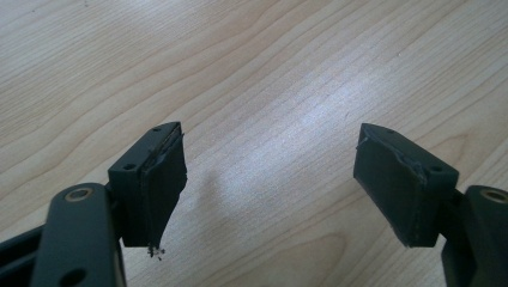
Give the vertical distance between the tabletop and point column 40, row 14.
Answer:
0.0 inches
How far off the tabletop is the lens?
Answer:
4.8 inches
